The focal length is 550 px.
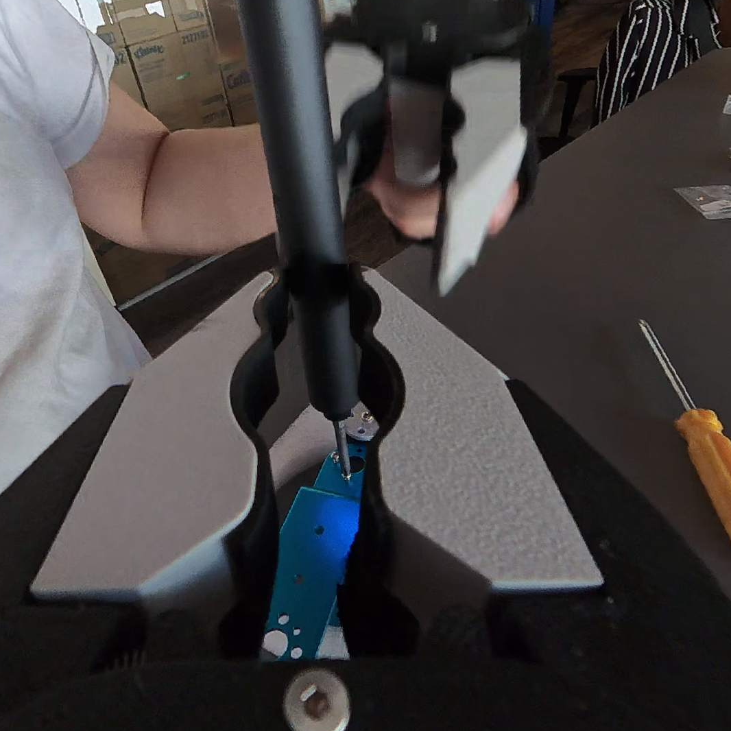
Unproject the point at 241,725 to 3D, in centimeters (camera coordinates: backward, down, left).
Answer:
(-5.1, 3.1, 1.1)

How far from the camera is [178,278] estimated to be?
2.513 metres

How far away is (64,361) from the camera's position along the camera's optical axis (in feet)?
0.971

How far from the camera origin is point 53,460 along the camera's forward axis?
0.079m

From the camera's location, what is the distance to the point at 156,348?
7.016 feet

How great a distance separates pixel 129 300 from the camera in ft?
7.632

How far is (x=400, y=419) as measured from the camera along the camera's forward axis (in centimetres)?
8.9

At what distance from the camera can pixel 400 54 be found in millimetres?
212

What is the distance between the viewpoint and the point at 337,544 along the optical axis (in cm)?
18.6

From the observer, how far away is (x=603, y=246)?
402 mm
